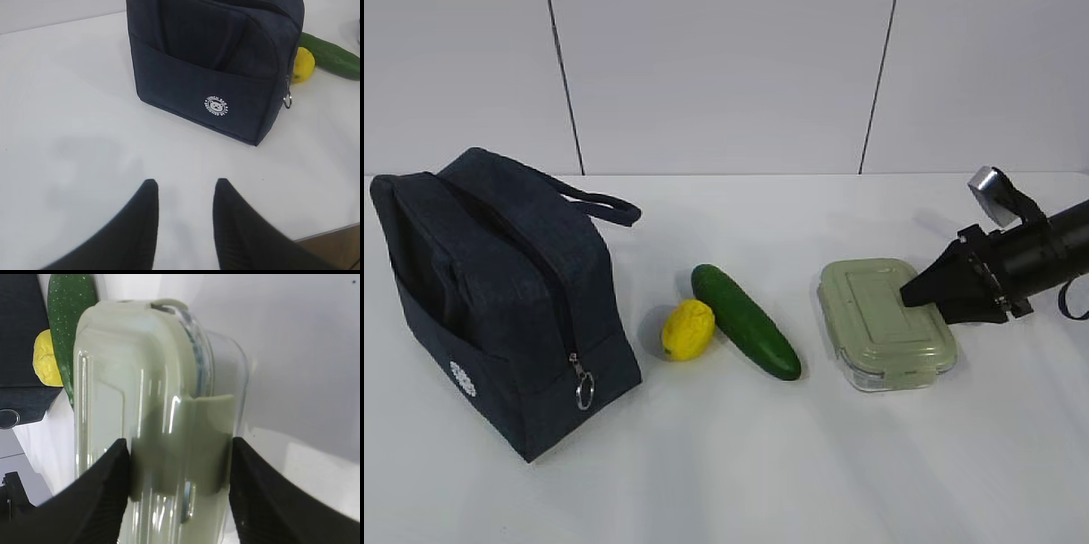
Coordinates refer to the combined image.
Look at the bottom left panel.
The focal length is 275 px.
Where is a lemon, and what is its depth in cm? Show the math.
Pixel: (47, 358)
Endpoints: (38, 335), (50, 386)
Size in the image = √((50 - 38)² + (386 - 335)²) = 52 px
Actual size ≈ 5.2 cm
Depth = focal length · actual size / size in the image = 275 · 5.2 / 52 = 27.5 cm
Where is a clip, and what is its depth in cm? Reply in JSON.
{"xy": [182, 443], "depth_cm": 9.1}
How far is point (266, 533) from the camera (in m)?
0.073
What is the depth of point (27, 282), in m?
0.367
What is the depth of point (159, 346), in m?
0.093
